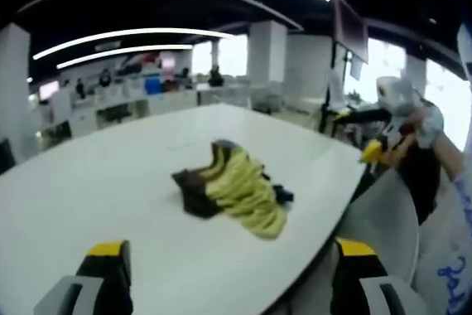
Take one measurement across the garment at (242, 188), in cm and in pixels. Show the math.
Physical size ≈ 26.5 cm
Opposite edges: (185, 169), (286, 203)
Size in pixels = √((286 − 185)² + (203 − 169)²) = 107 px
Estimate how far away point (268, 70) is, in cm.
373.0
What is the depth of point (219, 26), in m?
4.121
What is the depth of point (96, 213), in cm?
33.2
